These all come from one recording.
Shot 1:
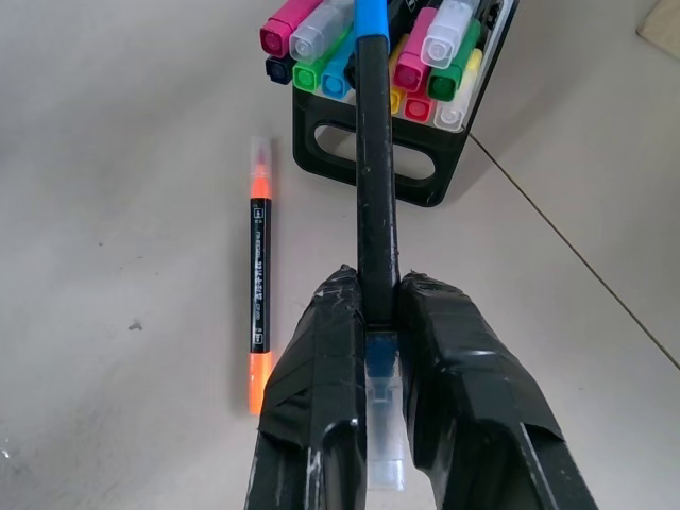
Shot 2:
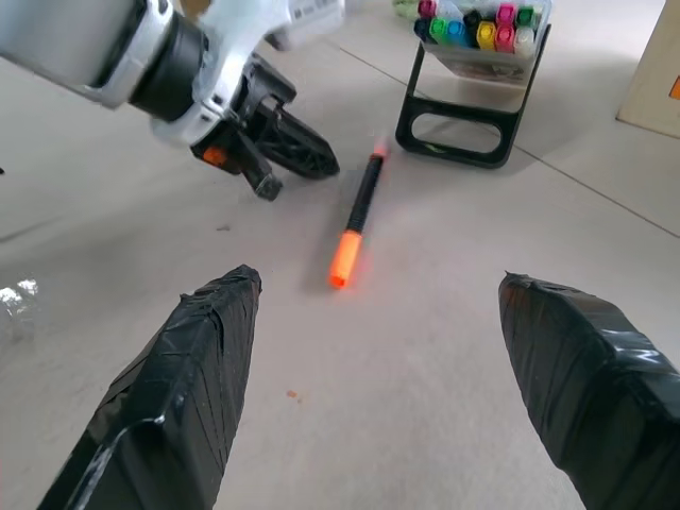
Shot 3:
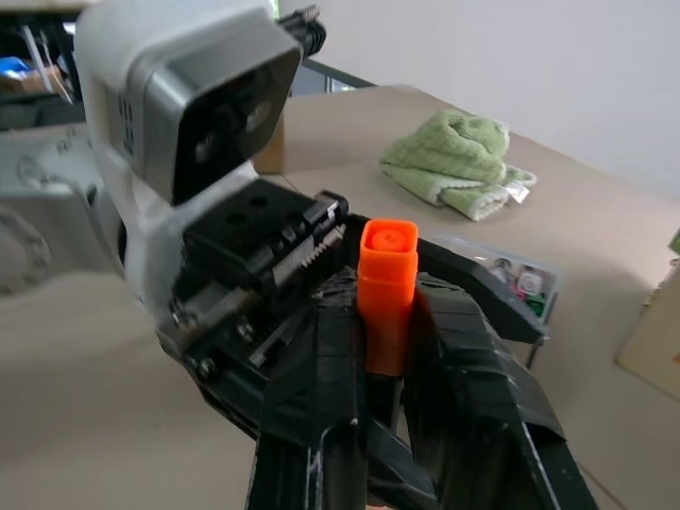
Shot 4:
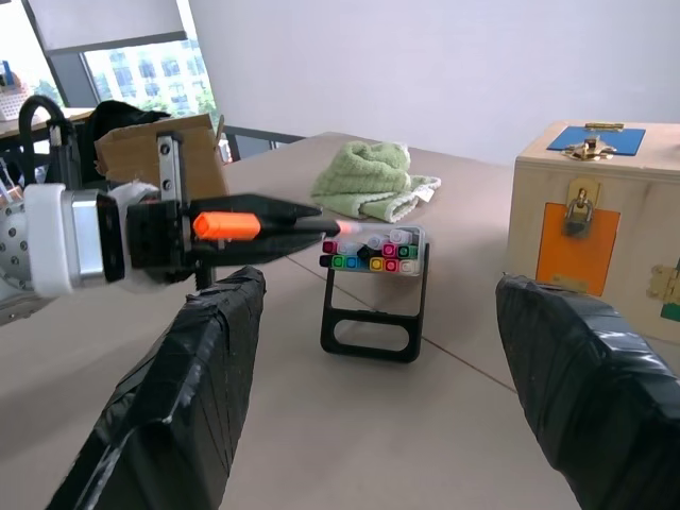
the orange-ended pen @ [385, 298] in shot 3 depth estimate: 7.8 cm
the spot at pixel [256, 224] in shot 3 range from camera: 13.3 cm
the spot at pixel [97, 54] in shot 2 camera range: 17.3 cm
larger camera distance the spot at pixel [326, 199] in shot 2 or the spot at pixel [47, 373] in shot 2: The spot at pixel [326, 199] in shot 2
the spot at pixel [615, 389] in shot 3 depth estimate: 27.2 cm
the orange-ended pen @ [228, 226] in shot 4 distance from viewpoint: 22.1 cm
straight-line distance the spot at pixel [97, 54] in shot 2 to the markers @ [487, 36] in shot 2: 20.0 cm
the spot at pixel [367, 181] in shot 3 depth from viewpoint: 48.7 cm
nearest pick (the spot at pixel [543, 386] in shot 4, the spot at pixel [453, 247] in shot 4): The spot at pixel [543, 386] in shot 4
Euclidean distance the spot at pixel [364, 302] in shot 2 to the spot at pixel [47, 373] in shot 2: 16.0 cm
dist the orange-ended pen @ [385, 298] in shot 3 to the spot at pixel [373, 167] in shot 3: 45.4 cm
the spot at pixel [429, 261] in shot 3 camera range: 14.6 cm
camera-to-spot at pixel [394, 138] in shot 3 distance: 58.5 cm
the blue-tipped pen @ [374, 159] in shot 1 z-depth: 10.0 cm
